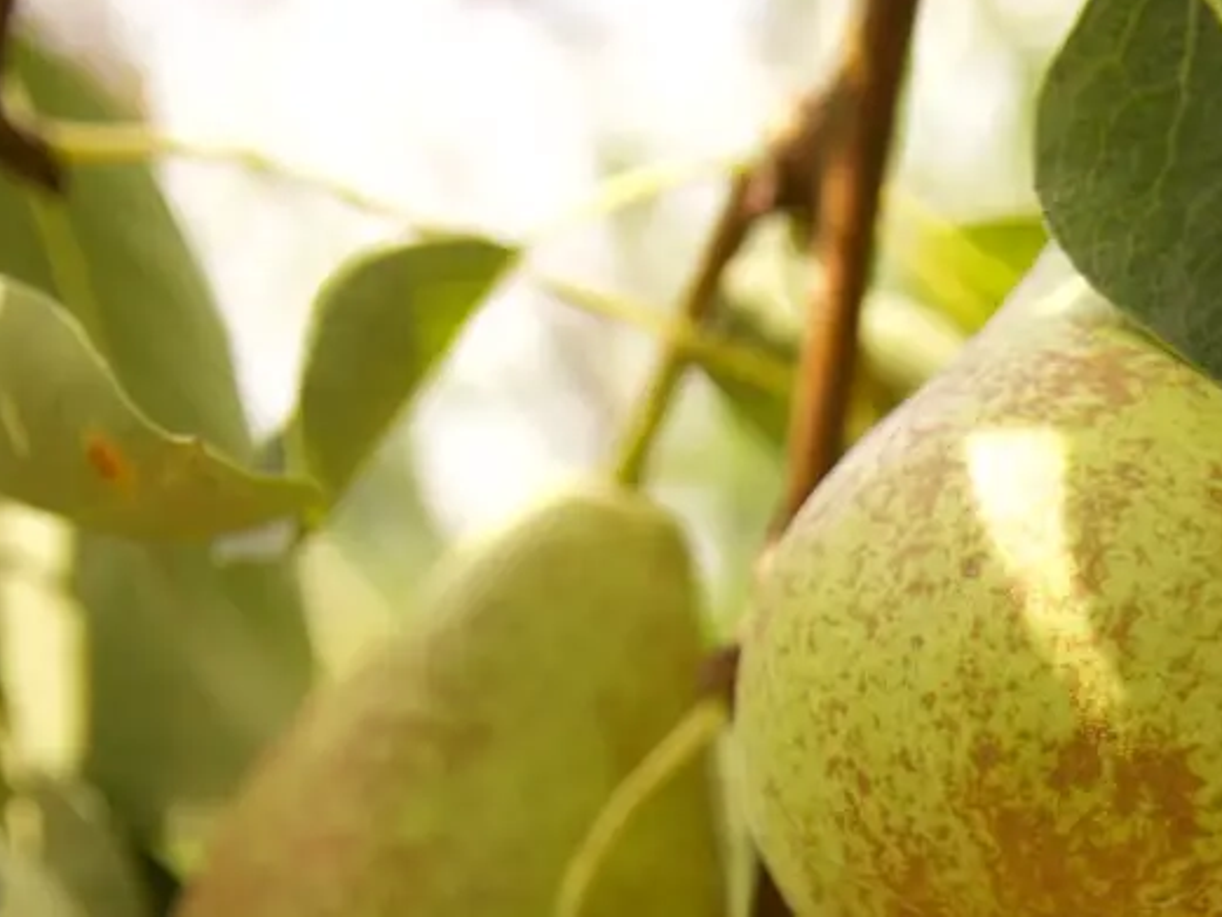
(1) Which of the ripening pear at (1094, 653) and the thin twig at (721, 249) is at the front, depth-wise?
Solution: The ripening pear.
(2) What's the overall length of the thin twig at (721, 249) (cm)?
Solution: 5.2 cm.
